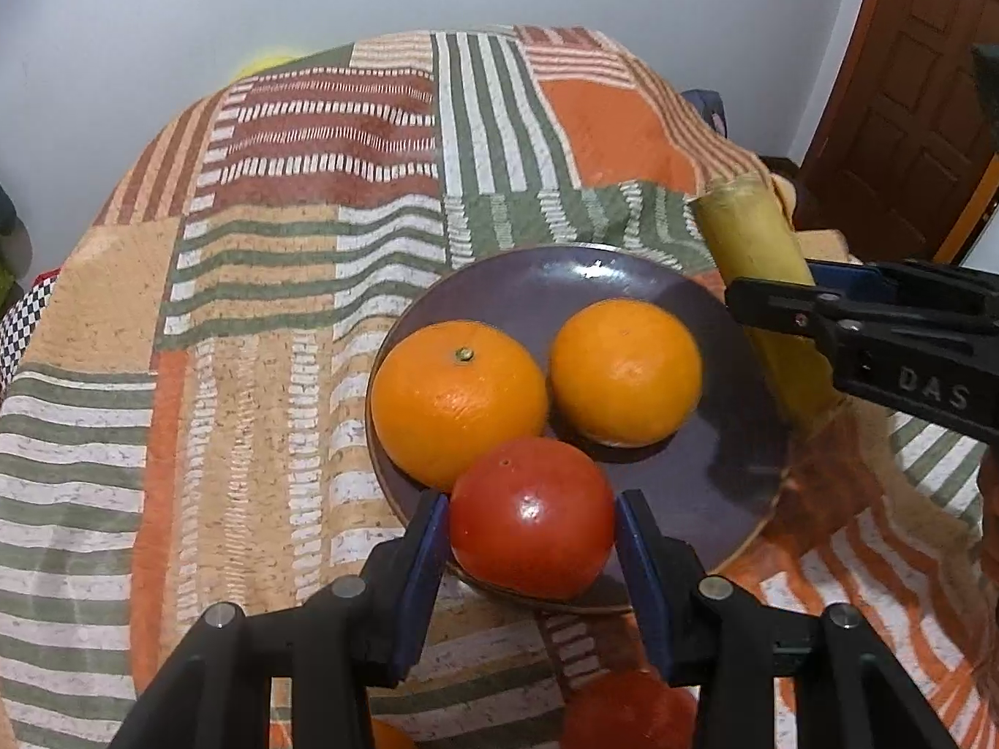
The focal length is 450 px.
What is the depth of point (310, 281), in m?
0.241
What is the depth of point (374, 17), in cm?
75.8
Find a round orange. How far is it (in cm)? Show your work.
Location: (624, 363)
Endpoints: (549, 373), (701, 373)
Size in pixels = 701 - 549 = 152 px
Actual size ≈ 6.3 cm
Distance from the camera = focal length * actual size / size in pixels = 450 * 6.3 / 152 = 18.7 cm
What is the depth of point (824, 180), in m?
1.623
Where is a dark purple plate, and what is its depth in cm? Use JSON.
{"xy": [709, 485], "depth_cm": 18.2}
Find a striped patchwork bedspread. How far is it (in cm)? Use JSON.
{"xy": [177, 458], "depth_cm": 17.3}
